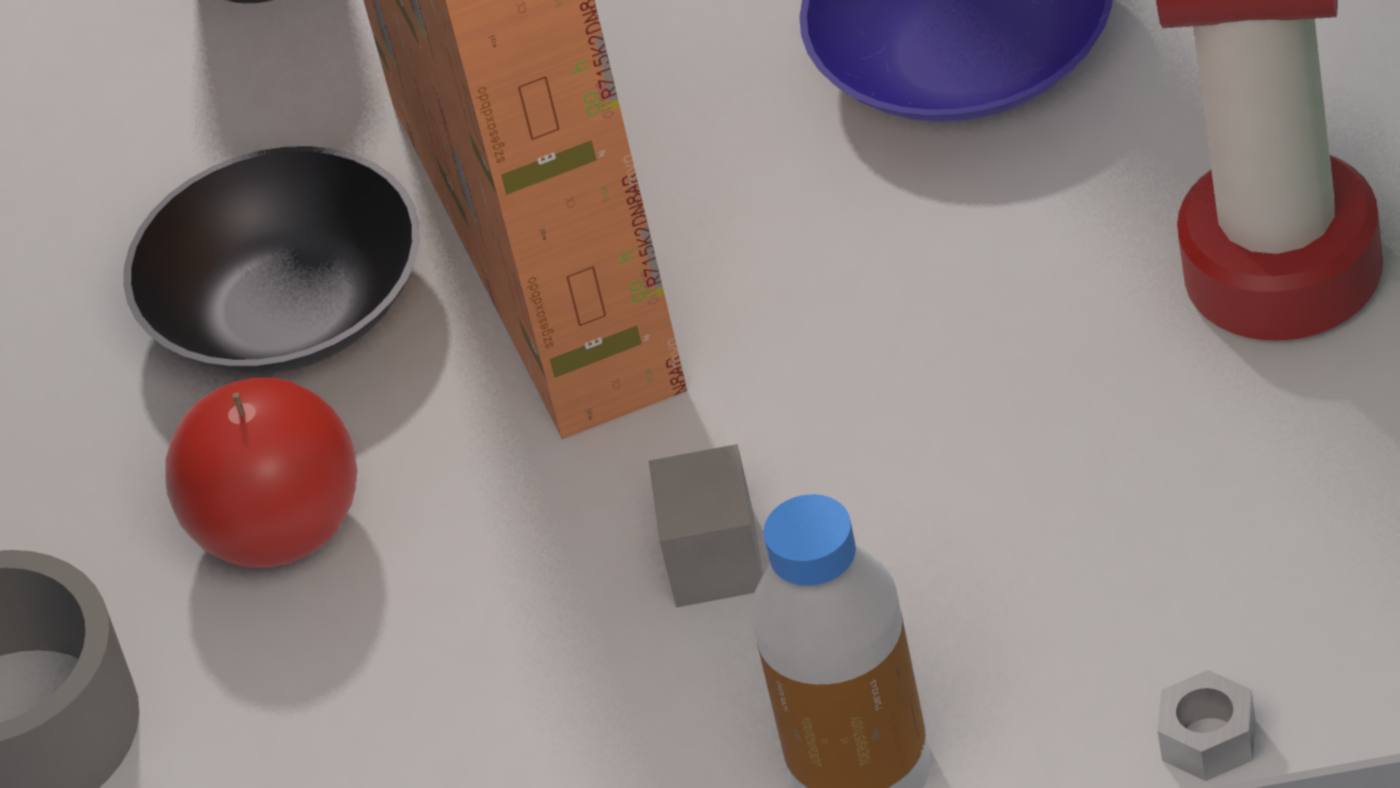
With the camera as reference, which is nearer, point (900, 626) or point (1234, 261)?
point (900, 626)

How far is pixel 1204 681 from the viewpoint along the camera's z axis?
6.401ft

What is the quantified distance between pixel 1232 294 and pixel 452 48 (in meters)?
0.314

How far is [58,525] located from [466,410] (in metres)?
0.162

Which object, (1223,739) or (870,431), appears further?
(870,431)

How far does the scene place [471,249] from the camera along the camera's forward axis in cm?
215.8

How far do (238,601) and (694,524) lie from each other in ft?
0.605

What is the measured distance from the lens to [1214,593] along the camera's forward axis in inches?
78.73

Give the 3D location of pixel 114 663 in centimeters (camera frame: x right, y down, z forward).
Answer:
(-21.3, 9.8, 201.3)

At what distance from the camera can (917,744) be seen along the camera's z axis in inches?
76.60

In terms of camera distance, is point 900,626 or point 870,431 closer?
point 900,626

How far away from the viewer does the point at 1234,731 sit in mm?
1934

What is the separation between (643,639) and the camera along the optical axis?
2028 millimetres

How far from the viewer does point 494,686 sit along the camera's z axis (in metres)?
2.024

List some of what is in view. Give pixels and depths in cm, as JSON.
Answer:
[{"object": "bottle", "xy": [836, 655], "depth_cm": 188.8}, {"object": "block", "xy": [706, 525], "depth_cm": 201.1}]

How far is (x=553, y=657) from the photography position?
2.029 m

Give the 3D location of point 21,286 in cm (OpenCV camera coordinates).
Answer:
(-27.1, -4.3, 220.6)

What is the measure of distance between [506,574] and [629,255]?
0.420 ft
